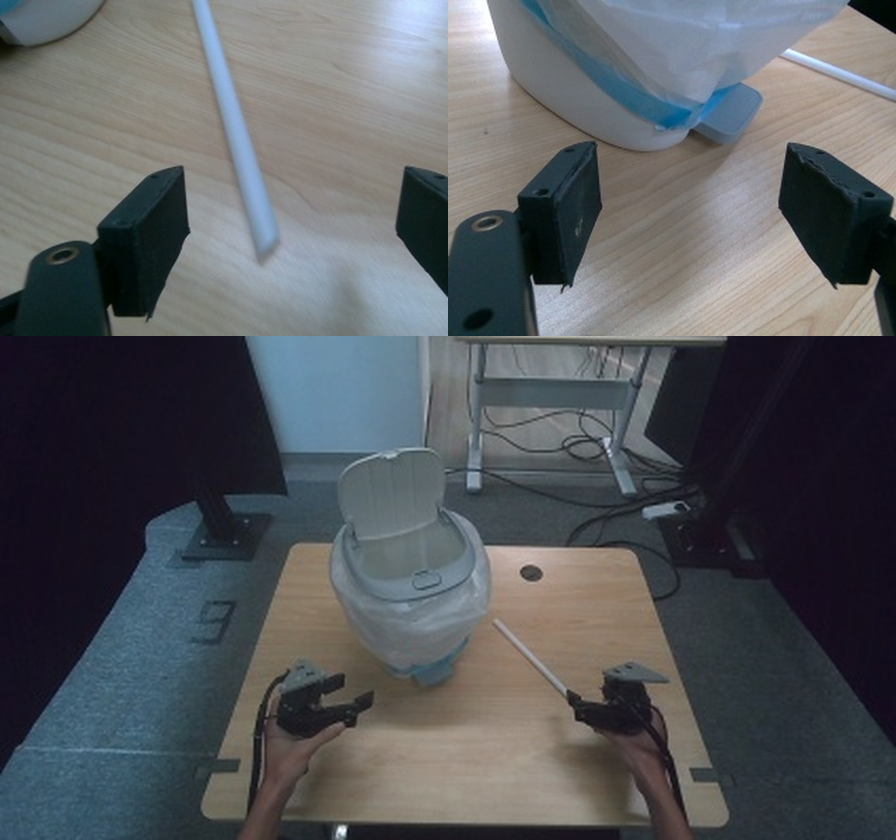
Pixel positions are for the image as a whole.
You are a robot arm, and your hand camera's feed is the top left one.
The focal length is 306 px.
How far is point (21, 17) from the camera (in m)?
0.208
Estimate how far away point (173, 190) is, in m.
0.086
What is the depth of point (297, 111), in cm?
18.9
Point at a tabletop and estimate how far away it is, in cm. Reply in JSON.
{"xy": [404, 84], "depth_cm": 19.9}
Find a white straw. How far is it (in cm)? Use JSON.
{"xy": [238, 140], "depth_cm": 17.1}
